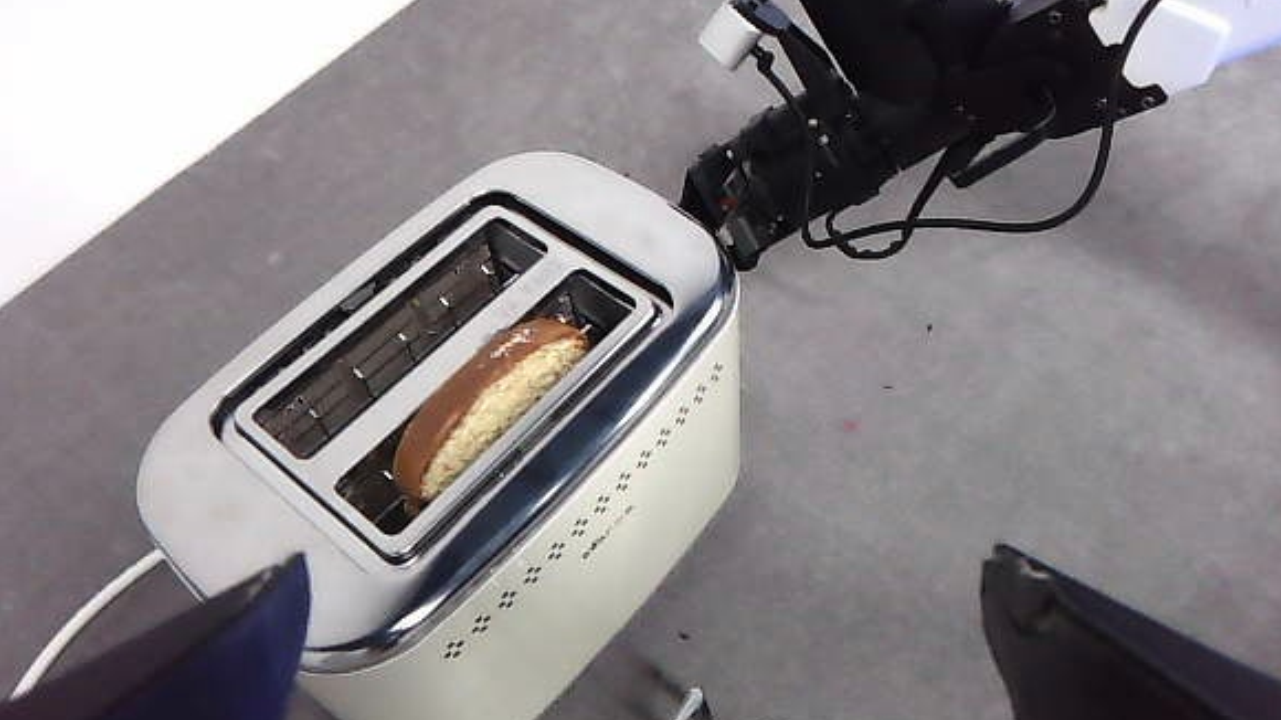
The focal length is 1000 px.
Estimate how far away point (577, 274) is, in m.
0.44
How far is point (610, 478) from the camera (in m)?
0.40
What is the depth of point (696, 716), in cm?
50.0
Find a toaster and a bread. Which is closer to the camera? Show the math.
Toaster: pixel (462, 610), depth ≈ 36.8 cm
Bread: pixel (531, 356), depth ≈ 40.9 cm
Comparison: 36.8 < 40.9
Closer to the camera: toaster
